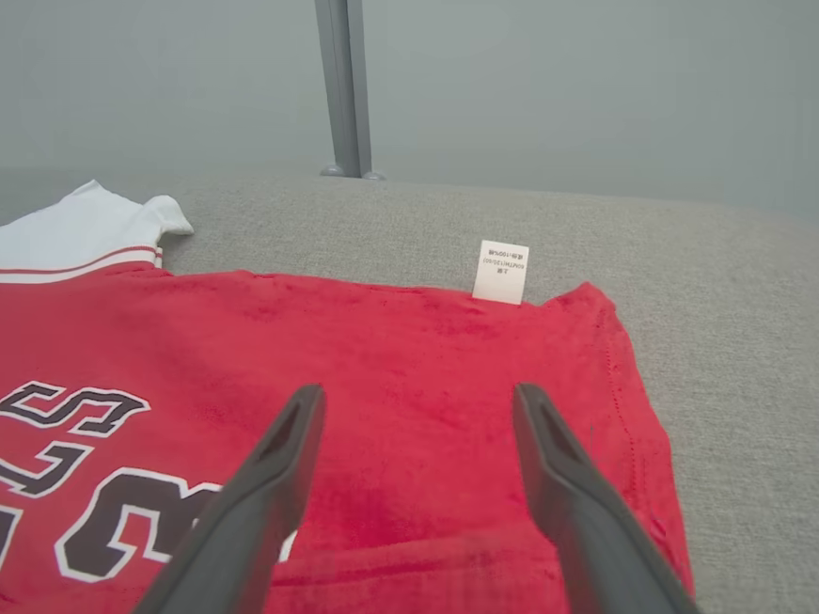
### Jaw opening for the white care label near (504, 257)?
0.025 m

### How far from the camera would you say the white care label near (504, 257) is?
0.236 m

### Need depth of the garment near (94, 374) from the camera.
0.206 m

